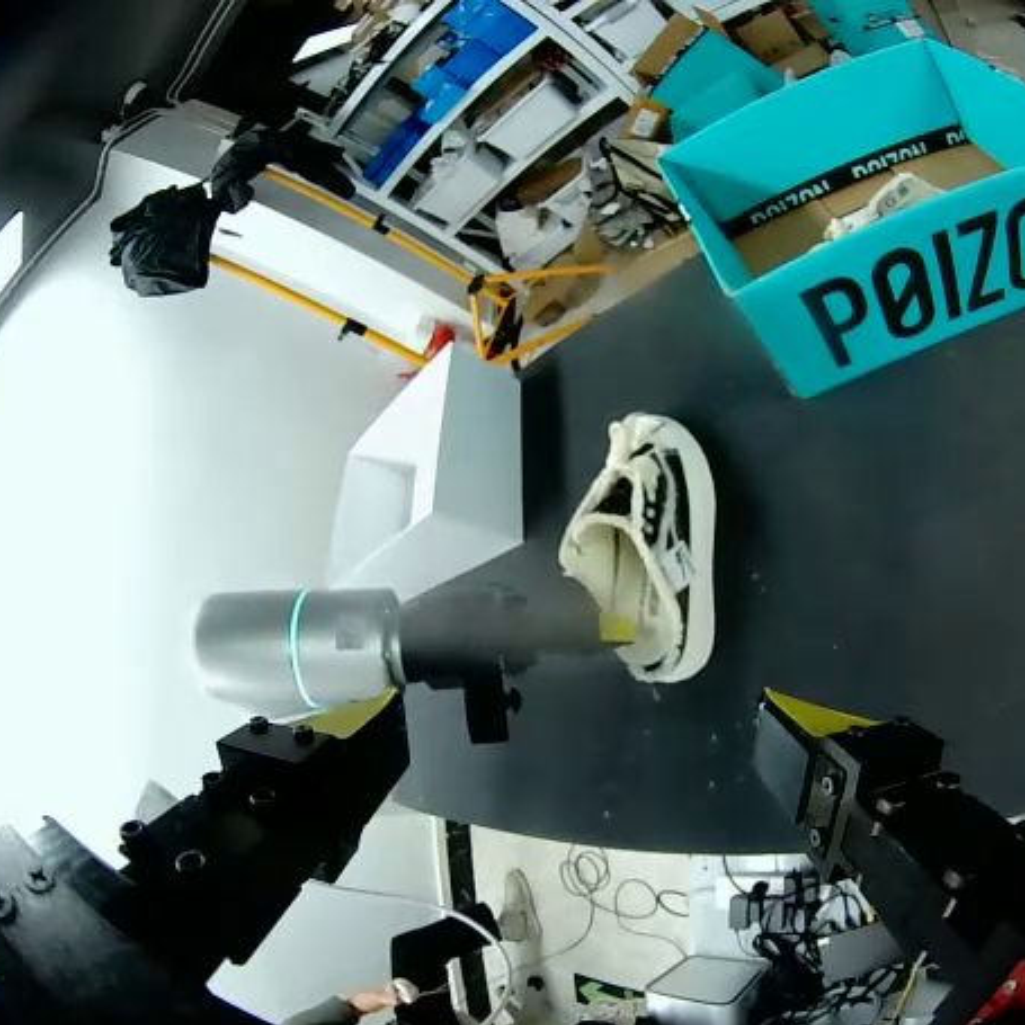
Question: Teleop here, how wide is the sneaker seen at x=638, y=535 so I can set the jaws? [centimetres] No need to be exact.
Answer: 13 cm

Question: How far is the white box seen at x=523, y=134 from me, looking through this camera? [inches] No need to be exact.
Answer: 58 in

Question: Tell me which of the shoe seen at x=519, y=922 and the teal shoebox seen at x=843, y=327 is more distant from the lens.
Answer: the shoe

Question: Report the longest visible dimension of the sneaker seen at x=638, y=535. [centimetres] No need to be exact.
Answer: 24 cm

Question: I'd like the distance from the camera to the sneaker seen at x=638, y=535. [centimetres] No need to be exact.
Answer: 38 cm

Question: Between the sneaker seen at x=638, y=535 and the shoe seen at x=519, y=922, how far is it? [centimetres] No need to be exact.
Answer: 176 cm

